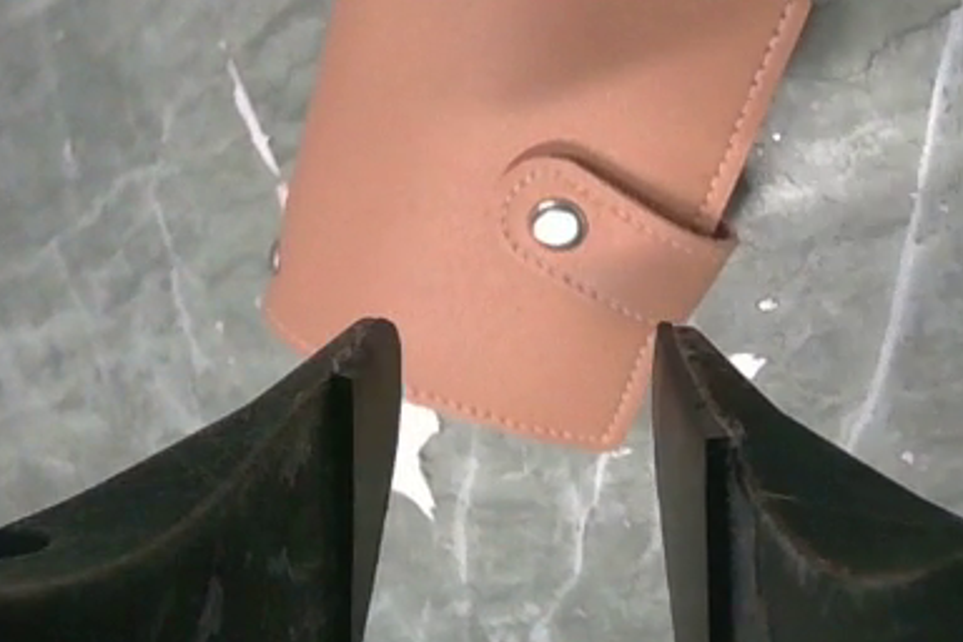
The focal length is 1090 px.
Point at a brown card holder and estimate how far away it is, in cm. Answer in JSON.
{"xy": [557, 41], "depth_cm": 17.7}
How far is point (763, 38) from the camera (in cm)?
17.4
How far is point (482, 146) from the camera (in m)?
0.187
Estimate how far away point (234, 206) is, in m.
0.233
